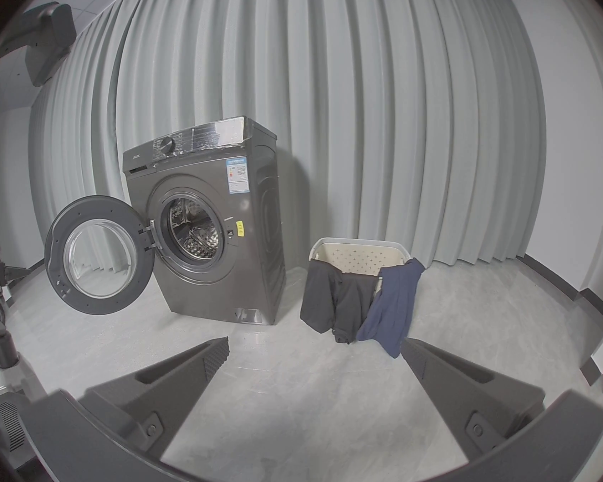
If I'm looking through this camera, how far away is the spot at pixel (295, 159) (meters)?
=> 1.005 m.
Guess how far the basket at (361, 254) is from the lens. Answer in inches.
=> 32.7 in.
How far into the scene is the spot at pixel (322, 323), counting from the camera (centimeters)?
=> 61.4 cm.
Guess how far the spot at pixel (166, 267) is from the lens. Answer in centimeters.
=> 73.3 cm.
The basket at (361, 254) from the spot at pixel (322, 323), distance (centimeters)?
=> 37.4 cm.
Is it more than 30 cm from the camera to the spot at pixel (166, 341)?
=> Yes.
